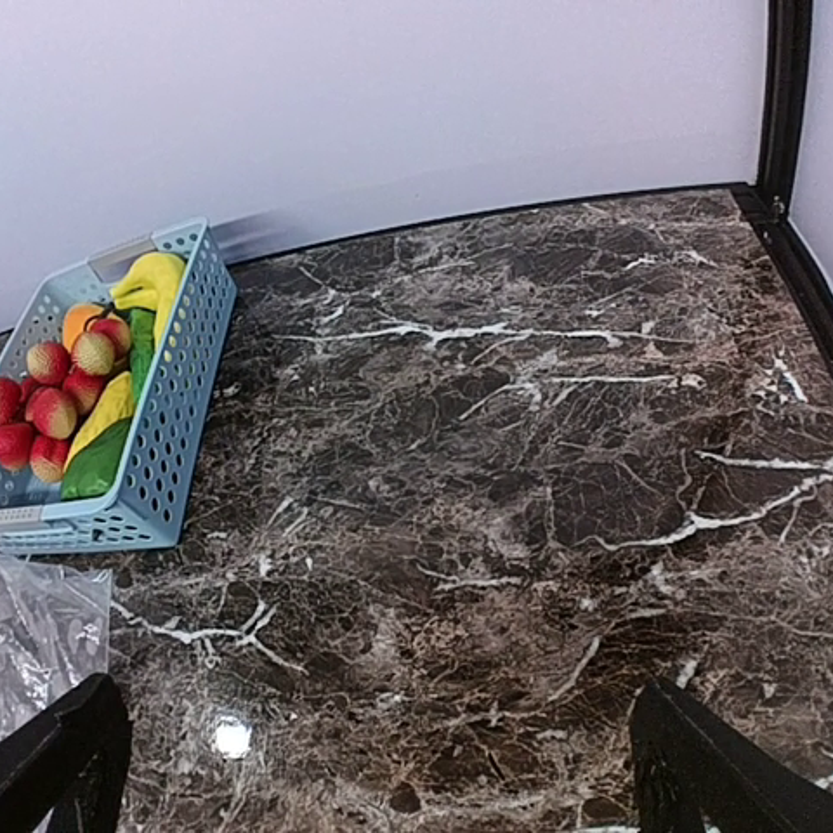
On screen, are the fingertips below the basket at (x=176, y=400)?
yes

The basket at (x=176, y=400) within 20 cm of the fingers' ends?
no

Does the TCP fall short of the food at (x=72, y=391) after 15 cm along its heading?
yes

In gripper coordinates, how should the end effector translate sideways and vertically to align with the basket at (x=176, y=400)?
left by 14.8 cm, then down by 8.0 cm

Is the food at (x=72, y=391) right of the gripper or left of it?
left

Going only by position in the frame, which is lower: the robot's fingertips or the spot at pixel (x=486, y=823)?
the spot at pixel (x=486, y=823)

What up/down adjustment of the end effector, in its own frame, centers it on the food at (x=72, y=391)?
down by 7.8 cm

